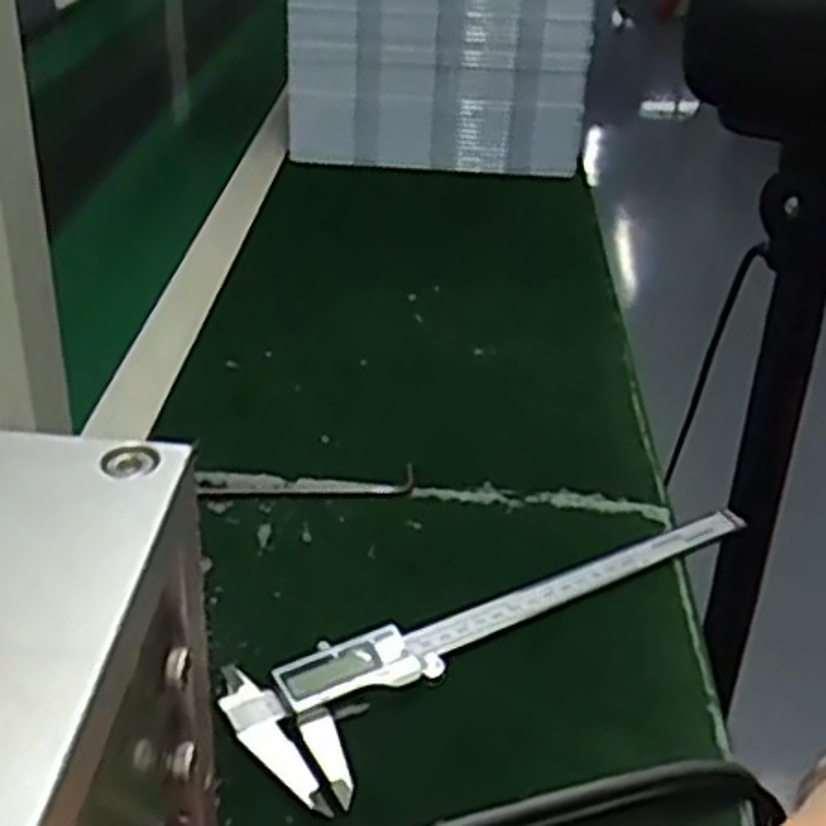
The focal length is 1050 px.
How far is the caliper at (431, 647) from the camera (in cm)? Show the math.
Endpoints: (218, 699), (736, 532)
Real size ≈ 25.1 cm
Apparent size = √((736 − 218)² + (699 − 532)²) = 544 px
Depth = focal length × real size / apparent size = 1050 × 25.1 / 544 = 48.4 cm
